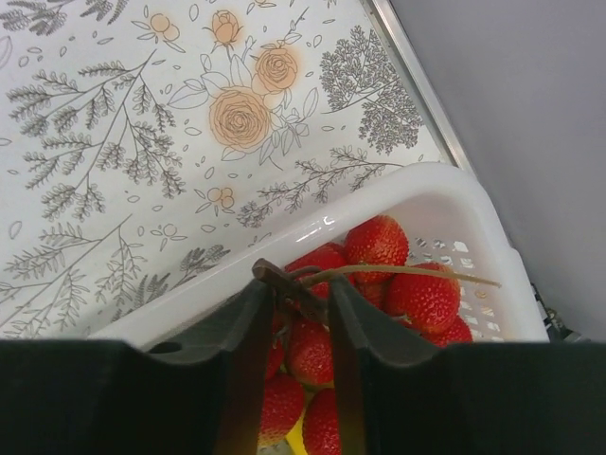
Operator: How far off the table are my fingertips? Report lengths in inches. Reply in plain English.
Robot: The fingertips are 4.4 inches off the table.
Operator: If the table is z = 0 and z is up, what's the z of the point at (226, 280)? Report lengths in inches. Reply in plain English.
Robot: Measured up from the table, the point at (226, 280) is at 4.0 inches.
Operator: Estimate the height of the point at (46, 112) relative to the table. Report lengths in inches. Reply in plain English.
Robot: The point at (46, 112) is 0.0 inches above the table.
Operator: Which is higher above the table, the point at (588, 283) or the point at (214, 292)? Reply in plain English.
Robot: Of the point at (588, 283) and the point at (214, 292), the point at (214, 292) is higher.
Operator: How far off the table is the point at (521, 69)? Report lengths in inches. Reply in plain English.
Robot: Relative to the table, the height of the point at (521, 69) is 1.9 inches.
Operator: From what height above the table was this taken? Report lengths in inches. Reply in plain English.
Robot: The lens's height over the table is 9.9 inches.
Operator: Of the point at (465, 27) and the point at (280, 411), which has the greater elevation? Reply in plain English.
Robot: Of the point at (465, 27) and the point at (280, 411), the point at (280, 411) is higher.
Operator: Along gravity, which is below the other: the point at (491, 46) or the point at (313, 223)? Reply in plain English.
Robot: The one that's lower is the point at (491, 46).
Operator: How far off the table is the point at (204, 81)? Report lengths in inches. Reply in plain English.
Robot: The point at (204, 81) is 0.0 inches above the table.
